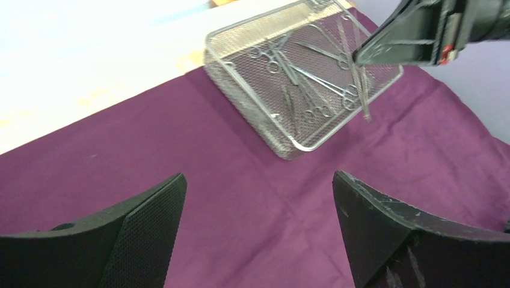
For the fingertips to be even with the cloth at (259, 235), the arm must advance 5.8 cm.
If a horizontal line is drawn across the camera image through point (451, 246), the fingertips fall above it.
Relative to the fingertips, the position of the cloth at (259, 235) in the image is lower.
